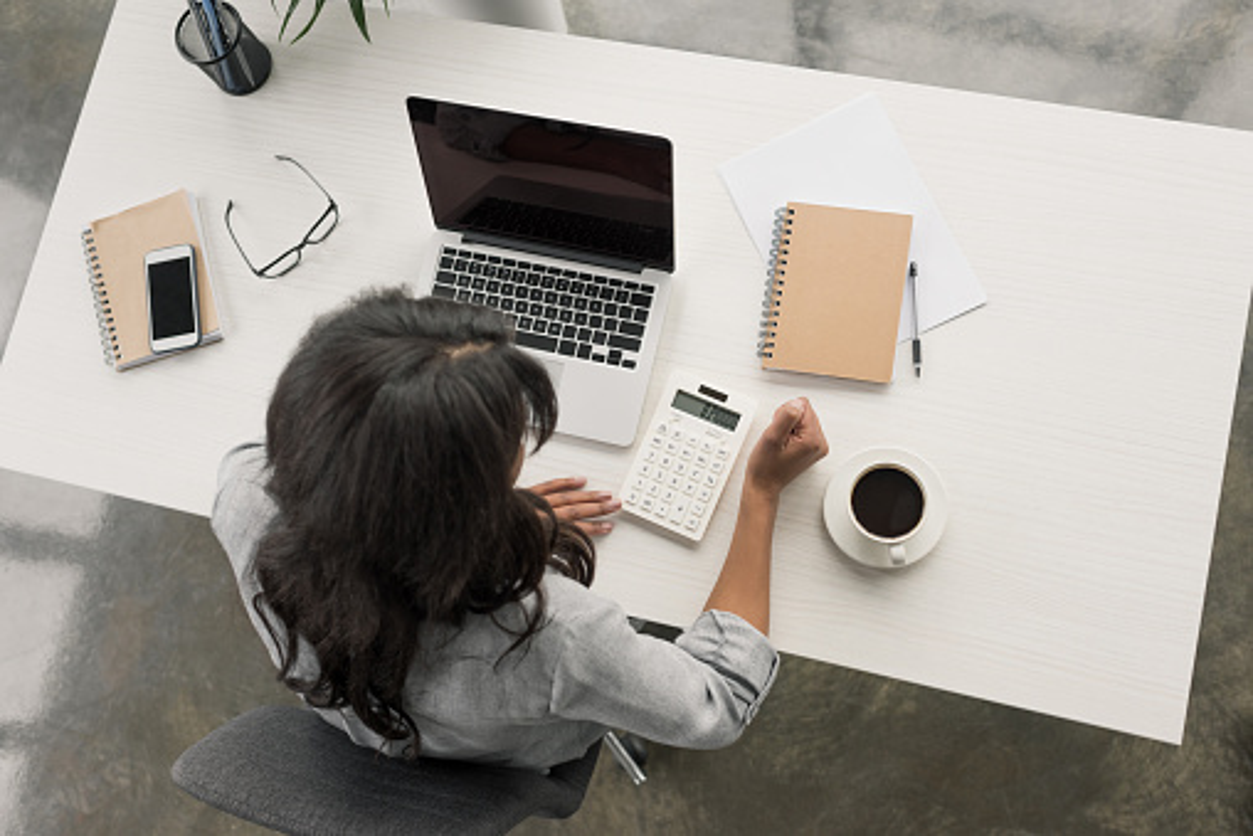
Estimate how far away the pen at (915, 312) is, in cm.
119.0
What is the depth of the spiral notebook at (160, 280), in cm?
130.4
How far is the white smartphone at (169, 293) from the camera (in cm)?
127.9
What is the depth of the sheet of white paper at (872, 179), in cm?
125.8
